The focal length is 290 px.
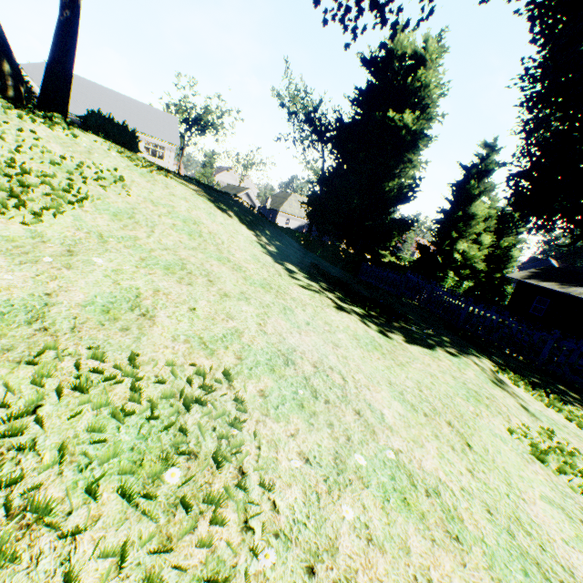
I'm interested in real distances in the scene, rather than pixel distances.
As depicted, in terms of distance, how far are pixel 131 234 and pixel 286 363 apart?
302 centimetres

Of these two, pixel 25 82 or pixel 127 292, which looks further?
pixel 25 82

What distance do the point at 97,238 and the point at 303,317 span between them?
2.87 meters

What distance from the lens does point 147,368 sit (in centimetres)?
206

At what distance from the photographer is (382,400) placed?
2904 millimetres

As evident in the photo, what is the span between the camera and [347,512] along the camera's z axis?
61.4 inches

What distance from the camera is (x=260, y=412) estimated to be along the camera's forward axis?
2111mm

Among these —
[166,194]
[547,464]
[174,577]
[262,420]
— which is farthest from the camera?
[166,194]

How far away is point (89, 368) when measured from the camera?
1.87 meters

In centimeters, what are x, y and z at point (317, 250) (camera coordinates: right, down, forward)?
(242, -386, 2717)

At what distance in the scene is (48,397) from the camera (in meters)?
1.57

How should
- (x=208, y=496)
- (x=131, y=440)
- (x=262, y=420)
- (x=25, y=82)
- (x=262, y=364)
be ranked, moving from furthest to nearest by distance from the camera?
(x=25, y=82) → (x=262, y=364) → (x=262, y=420) → (x=131, y=440) → (x=208, y=496)

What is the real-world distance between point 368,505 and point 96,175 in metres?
6.30

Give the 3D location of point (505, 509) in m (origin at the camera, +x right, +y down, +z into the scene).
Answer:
(1.66, 1.69, 2.26)

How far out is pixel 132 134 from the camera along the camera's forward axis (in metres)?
12.1

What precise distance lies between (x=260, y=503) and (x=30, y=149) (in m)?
6.25

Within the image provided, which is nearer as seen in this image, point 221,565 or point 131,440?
point 221,565

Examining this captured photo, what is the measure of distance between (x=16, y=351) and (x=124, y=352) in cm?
58

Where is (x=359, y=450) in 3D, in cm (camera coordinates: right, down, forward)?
(49, 114, 210)

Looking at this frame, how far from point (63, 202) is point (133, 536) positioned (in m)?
4.30

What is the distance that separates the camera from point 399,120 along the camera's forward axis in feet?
96.7

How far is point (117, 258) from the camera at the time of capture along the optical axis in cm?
341

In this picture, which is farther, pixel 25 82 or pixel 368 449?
pixel 25 82
